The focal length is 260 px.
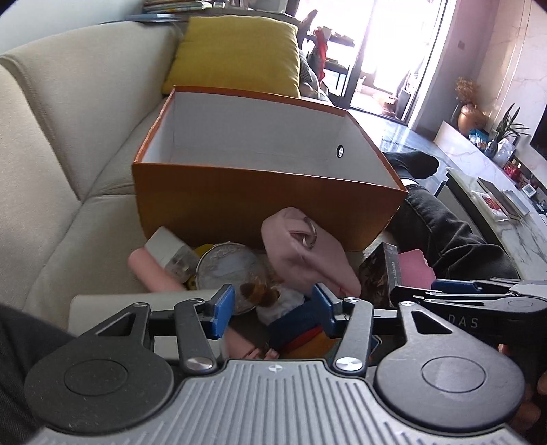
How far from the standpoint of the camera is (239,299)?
209 mm

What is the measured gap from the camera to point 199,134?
36.6cm

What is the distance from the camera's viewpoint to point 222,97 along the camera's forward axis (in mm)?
324

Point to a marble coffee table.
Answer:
(517, 235)

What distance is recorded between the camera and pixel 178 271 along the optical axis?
211 mm

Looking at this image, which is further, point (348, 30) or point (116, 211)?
point (348, 30)

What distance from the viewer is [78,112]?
286mm

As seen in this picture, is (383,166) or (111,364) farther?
(383,166)

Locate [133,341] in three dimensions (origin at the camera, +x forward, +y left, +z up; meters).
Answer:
(0.065, 0.043, -0.033)

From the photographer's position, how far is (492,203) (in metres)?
0.58

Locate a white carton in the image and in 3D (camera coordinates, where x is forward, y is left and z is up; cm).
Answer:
(164, 246), at (21.7, 9.8, -1.3)

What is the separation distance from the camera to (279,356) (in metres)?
0.19

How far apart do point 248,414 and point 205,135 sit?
38.9cm

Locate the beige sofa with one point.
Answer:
(68, 144)

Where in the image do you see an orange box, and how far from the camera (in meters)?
[267, 202], 0.237 meters

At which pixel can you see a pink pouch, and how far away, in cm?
(301, 253), 20.4 cm

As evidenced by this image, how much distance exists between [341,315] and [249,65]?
83.0 centimetres

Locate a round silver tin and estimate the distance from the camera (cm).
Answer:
(229, 267), 22.1 cm

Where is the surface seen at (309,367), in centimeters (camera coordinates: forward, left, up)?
(6.1, -1.0, -3.6)

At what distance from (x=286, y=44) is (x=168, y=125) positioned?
0.70 metres

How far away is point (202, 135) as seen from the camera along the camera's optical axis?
368 millimetres

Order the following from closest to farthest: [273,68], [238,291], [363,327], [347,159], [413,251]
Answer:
[363,327] < [238,291] < [413,251] < [347,159] < [273,68]

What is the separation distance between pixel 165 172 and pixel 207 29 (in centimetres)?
85.0
